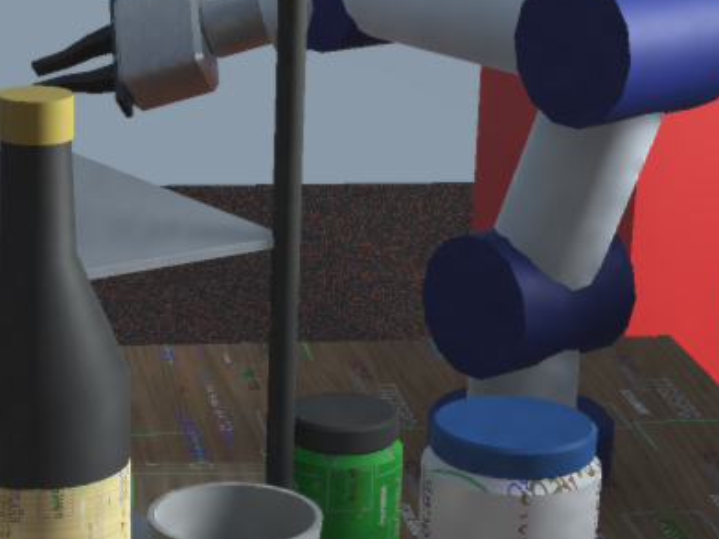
Query: How far into the scene is the jar located at (x=350, y=490), counting from the camera (mm)? Roughly is fine. Return JSON.
Result: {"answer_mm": 1156}
Query: Measure the straight-line distance from pixel (x=686, y=72) to the jar located at (x=350, y=490). (in mm) Roughly is fine. Return JSON.
Result: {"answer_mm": 287}
Query: Estimate the true distance between the bottle located at (x=37, y=501) and pixel (x=600, y=72). (in mm) Roughly is fine. Return JSON.
Result: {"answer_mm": 440}
Query: Depth check: which is nearer the camera, the bottle located at (x=37, y=501) or pixel (x=673, y=50)? Return JSON.
Result: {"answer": "bottle located at (x=37, y=501)"}
Query: Find the distance between pixel (x=306, y=514) and the camera. (in mm) Roughly is fine. Return JSON.
Result: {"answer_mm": 1062}
Query: Estimate the camera's range to pixel (x=686, y=72). (in mm) Roughly is fine. Return JSON.
Result: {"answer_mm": 1235}
